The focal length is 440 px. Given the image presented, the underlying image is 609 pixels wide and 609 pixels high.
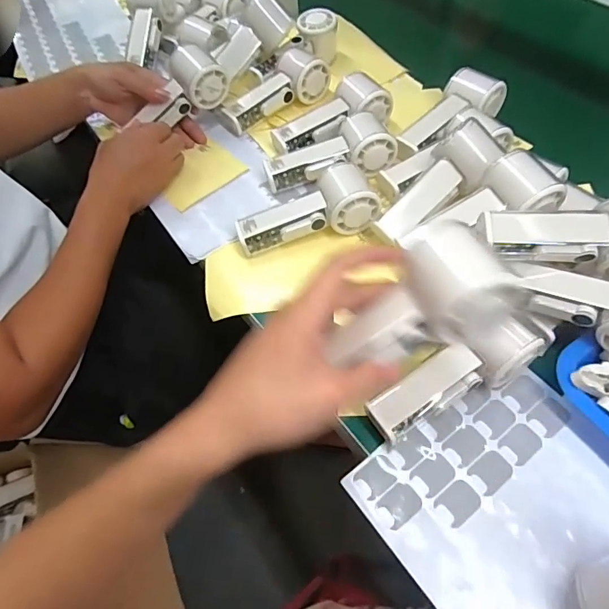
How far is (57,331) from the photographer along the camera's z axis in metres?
0.408

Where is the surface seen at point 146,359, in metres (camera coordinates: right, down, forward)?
(-0.225, 0.078, 0.623)

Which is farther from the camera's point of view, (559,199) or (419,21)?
(419,21)

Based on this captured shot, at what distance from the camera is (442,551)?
329mm

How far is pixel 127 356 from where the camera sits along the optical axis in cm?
60.4

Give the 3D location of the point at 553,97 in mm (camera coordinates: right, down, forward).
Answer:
(482, -400, 848)

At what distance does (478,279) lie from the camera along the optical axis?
9.43 inches

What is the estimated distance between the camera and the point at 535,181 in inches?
15.43

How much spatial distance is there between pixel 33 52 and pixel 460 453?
2.923 ft

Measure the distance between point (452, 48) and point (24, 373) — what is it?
104.6 centimetres

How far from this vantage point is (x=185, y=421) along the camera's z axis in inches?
9.39

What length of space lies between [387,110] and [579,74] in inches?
19.46

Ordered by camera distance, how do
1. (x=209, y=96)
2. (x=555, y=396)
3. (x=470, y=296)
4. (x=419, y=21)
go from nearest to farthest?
(x=470, y=296) → (x=555, y=396) → (x=209, y=96) → (x=419, y=21)

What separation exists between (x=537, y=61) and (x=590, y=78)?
0.362 ft

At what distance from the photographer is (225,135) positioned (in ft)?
1.939

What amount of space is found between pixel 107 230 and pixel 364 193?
27.4 centimetres

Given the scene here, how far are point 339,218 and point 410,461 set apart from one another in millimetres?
245

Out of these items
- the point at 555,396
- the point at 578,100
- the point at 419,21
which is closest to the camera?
the point at 555,396

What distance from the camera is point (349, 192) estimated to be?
17.88 inches

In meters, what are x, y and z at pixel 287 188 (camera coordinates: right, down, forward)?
(-0.020, -0.138, 0.523)

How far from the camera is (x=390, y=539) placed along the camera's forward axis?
13.10 inches

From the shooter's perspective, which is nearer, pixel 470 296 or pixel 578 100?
pixel 470 296

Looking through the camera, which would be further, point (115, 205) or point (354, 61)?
point (354, 61)
